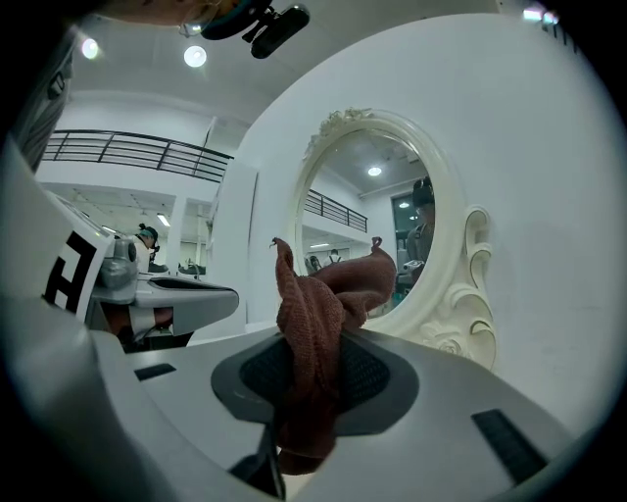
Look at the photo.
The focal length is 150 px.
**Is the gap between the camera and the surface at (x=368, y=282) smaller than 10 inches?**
yes

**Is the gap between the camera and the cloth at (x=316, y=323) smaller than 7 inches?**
yes

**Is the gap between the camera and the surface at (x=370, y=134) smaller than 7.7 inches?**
no

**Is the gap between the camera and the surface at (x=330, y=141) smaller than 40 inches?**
yes

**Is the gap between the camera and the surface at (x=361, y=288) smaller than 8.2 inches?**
yes

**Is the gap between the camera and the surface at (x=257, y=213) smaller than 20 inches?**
no

